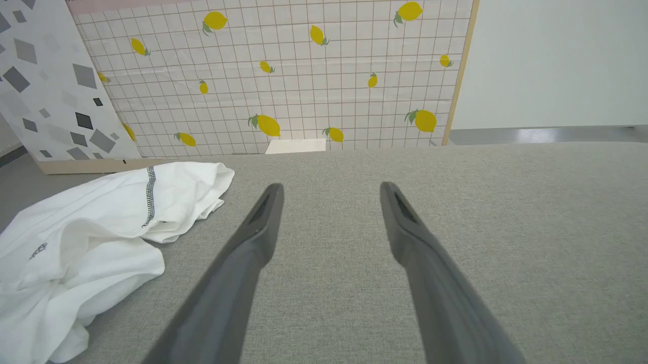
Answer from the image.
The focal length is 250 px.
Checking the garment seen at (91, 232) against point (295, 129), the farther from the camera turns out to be point (295, 129).
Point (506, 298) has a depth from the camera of 0.208 meters.
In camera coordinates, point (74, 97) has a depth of 0.891 meters.
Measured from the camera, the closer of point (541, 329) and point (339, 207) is point (541, 329).
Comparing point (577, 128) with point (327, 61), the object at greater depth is point (577, 128).
